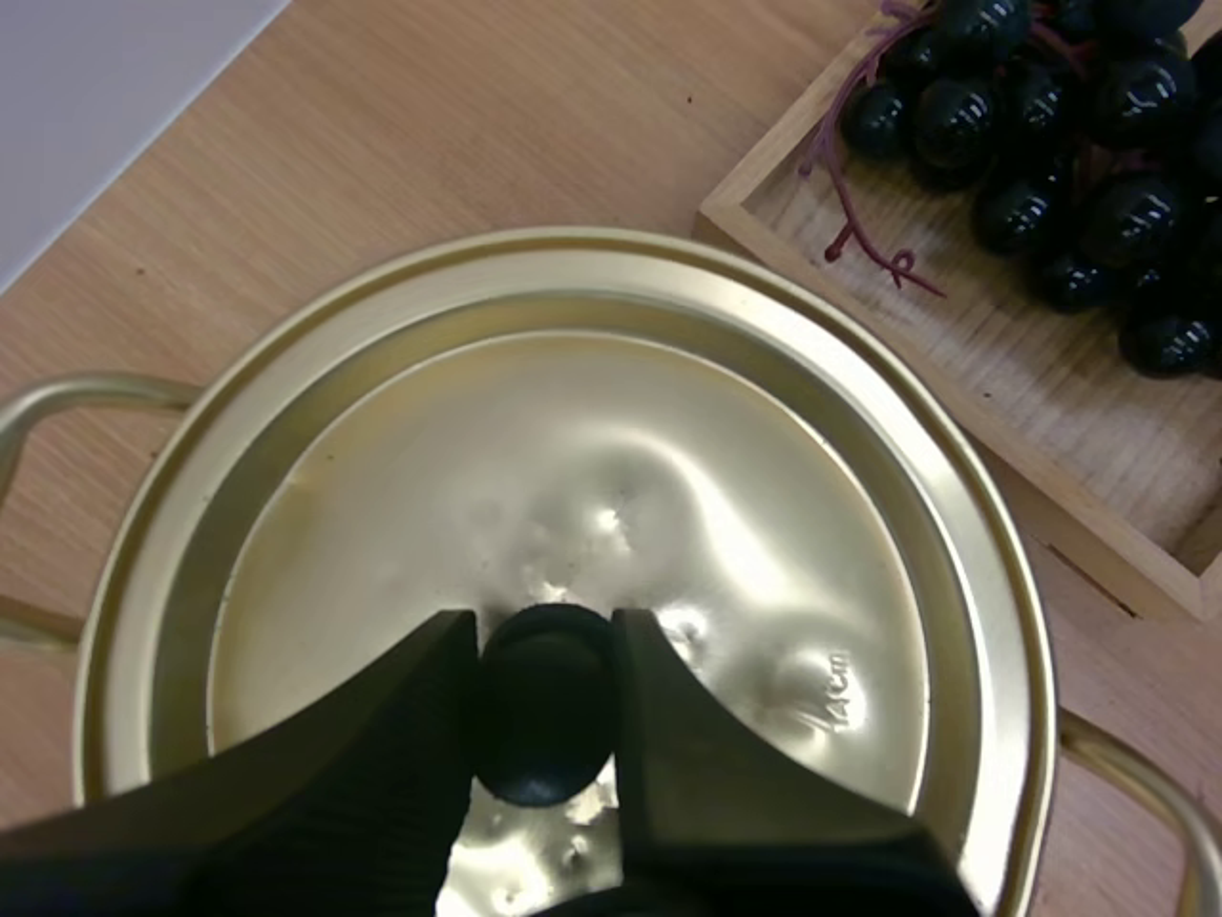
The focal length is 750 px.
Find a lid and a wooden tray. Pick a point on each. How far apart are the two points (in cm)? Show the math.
Lid: pixel (604, 421), depth ≈ 14.0 cm
Wooden tray: pixel (1100, 453), depth ≈ 19.7 cm
Gap across the image ≈ 13.1 cm
Depth gap = 19.7 - 14.0 = 5.7 cm
Distance = √(gap across the image² + depth gap²) = √(13.1² + 5.7²) = 14.3 cm
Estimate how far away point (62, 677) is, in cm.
20.5
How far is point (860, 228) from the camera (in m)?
0.189
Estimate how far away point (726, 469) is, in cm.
13.8
